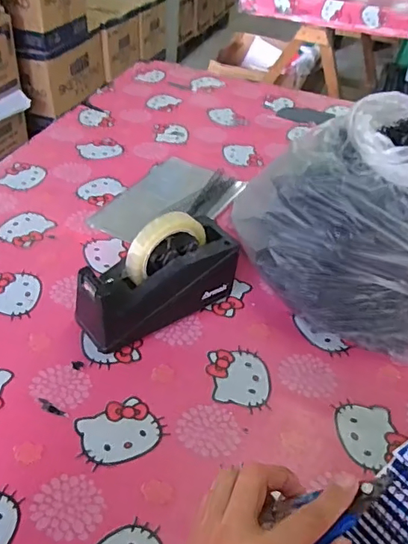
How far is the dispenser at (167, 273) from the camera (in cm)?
61.9
